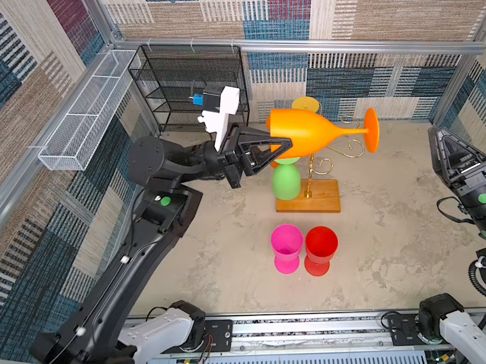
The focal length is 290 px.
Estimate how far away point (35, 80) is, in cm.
66.8
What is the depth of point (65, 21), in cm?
76.4
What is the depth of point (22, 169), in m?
0.606
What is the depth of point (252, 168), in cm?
45.5
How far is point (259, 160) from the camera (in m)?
0.467
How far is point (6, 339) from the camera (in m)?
0.587
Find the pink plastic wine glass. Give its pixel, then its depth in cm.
(287, 240), 81.6 cm
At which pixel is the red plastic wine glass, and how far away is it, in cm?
(321, 242), 78.0 cm
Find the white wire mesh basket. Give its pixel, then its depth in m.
(71, 146), 0.713 m
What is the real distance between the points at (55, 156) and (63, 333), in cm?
45.2
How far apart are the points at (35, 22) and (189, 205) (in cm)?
60.9
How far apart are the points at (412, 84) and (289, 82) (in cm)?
48.1
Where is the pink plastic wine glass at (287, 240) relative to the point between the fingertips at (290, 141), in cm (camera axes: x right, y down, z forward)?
-0.4, 26.3, 36.6
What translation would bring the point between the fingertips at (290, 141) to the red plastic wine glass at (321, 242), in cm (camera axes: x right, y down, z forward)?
8.9, 25.7, 32.9
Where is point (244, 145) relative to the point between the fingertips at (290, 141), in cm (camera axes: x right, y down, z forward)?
-6.9, 0.6, -1.9
